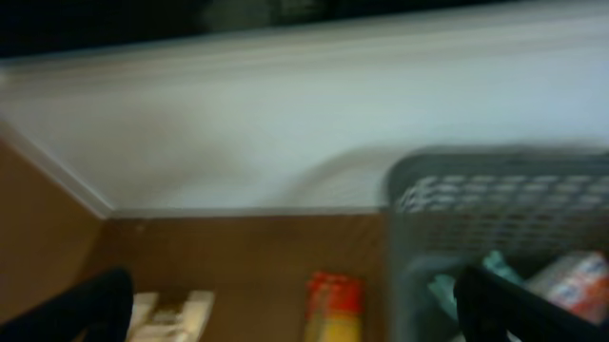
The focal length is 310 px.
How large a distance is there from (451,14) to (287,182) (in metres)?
0.393

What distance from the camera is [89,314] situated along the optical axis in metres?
0.071

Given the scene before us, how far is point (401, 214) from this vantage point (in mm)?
348

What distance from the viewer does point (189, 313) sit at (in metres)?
0.561

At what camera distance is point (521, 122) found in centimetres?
45.2

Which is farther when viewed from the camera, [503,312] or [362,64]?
[362,64]

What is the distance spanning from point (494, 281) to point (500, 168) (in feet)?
1.194

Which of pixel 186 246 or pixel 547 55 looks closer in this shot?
pixel 547 55

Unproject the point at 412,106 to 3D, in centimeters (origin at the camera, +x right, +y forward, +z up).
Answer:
(15.6, 45.0, 9.5)

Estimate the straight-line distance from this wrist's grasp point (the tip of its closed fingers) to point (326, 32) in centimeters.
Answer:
37.7

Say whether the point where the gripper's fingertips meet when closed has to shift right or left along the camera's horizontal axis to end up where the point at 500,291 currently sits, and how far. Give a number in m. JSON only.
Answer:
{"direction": "right", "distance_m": 0.050}

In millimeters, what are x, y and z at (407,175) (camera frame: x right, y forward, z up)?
(126, 381, -5)

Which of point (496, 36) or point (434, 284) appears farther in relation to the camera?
point (434, 284)

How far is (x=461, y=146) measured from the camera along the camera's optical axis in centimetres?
50.1

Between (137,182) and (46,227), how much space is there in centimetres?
18.2

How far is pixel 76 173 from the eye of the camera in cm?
66.5

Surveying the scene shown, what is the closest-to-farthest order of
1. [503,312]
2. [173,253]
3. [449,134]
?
[503,312]
[449,134]
[173,253]

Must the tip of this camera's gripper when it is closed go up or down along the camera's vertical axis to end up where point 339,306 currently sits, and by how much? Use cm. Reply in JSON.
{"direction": "down", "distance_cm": 19.5}

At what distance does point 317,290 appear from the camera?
1.822 feet

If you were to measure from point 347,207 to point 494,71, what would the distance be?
38.0 centimetres

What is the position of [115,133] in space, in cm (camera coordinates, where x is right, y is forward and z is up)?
(-34.3, 55.4, 6.9)

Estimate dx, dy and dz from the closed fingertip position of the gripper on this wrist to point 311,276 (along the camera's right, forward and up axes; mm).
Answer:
(13, 498, -169)

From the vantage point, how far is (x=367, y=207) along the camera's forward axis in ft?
2.188

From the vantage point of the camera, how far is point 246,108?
0.483 meters

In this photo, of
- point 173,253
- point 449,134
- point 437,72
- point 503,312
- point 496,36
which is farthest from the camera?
point 173,253

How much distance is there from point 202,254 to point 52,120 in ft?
1.213

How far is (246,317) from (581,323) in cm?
57.8
